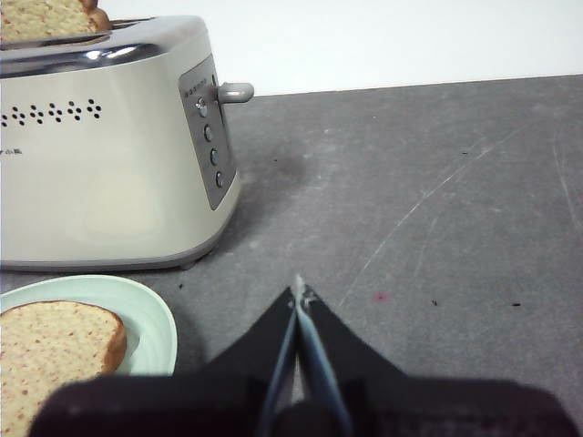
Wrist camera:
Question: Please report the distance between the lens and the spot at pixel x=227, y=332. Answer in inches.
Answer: 11.3 in.

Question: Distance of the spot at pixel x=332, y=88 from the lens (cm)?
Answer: 72.8 cm.

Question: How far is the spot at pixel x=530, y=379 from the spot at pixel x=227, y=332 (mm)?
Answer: 189 mm.

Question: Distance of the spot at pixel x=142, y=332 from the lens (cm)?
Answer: 28.8 cm.

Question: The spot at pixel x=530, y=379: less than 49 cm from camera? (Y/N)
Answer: Y.

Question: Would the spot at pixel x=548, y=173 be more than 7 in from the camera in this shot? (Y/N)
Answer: Y.

